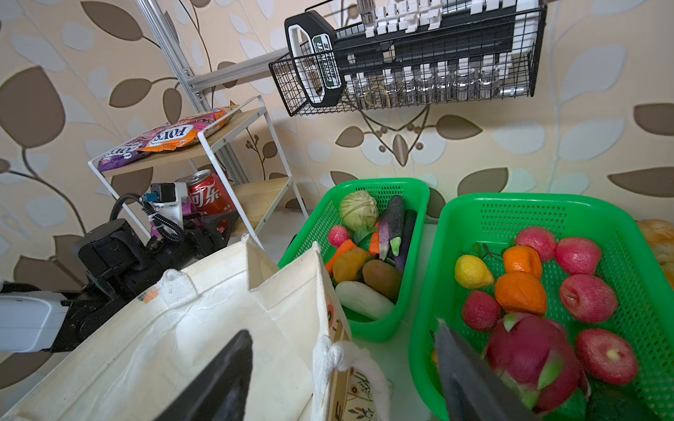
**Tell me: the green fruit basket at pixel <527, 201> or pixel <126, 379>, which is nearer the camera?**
Pixel <126, 379>, it seems.

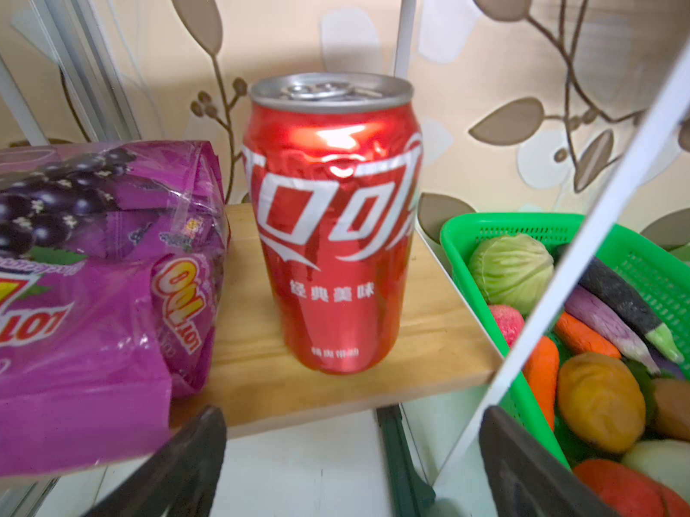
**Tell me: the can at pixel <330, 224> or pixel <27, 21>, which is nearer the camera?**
The can at pixel <330, 224>, it seems.

